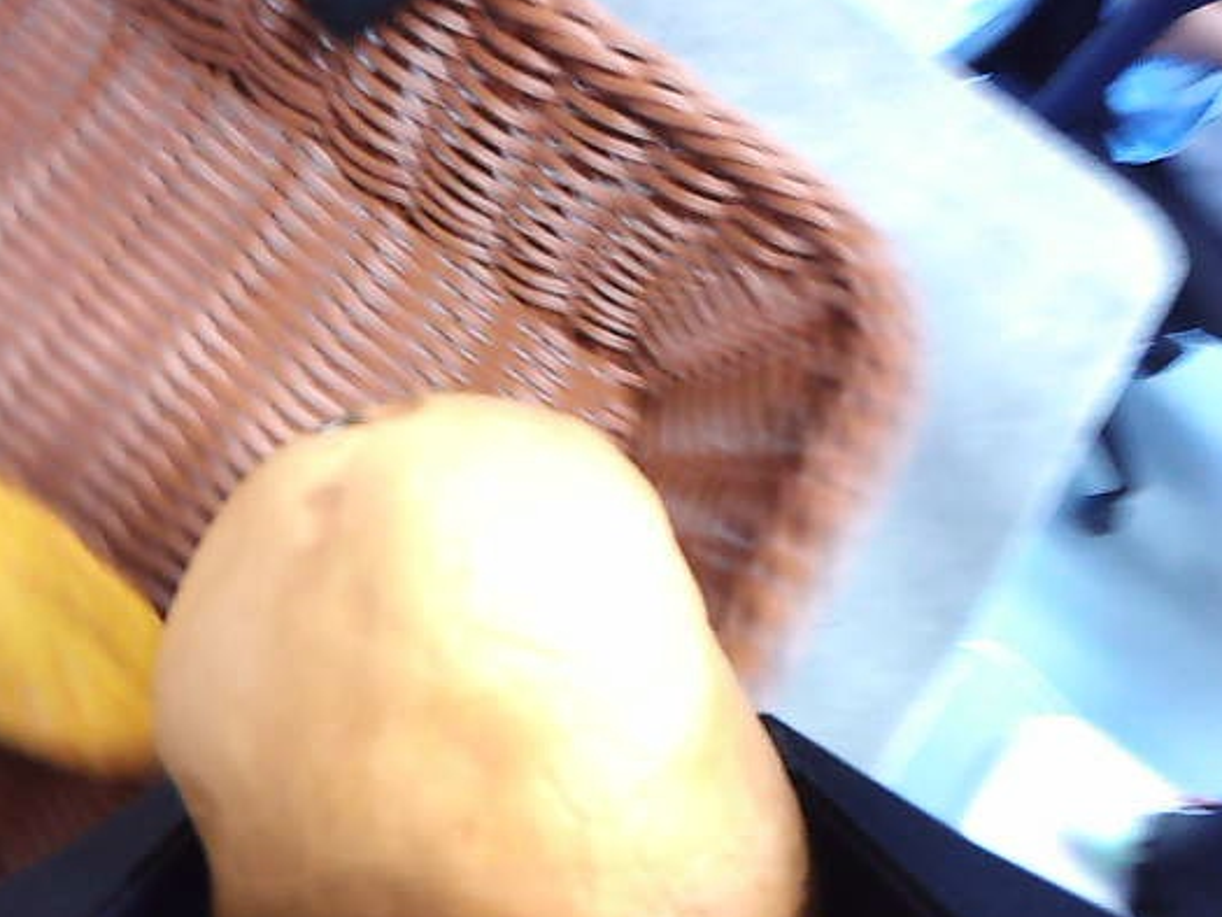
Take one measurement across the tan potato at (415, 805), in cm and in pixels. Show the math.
True size ≈ 5.3 cm
Edge pixels: (209, 866), (752, 708)
Size in the image = sqrt((752 - 209)^2 + (866 - 708)^2) = 566 px
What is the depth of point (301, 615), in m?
0.090
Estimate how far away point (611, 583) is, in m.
0.091
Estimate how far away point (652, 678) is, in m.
0.090
